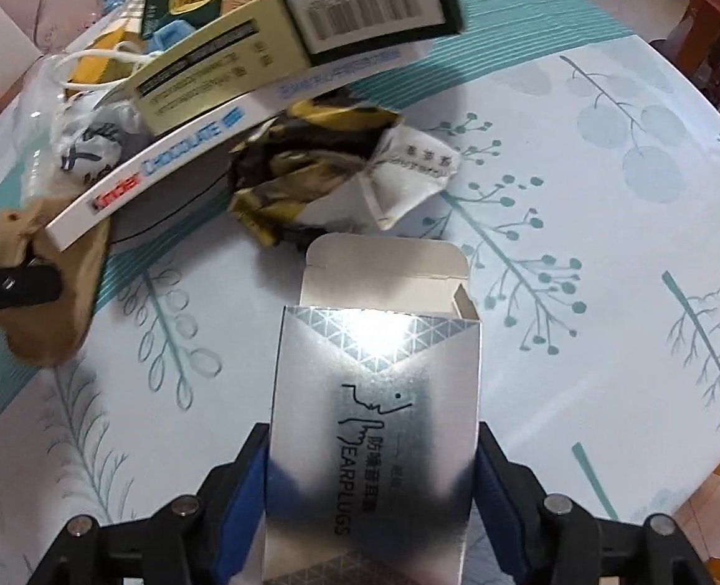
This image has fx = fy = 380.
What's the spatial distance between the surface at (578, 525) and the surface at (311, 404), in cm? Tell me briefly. Around 8.0cm, point to point.
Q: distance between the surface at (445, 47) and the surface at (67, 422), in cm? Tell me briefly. About 32.6cm.
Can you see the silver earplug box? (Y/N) Y
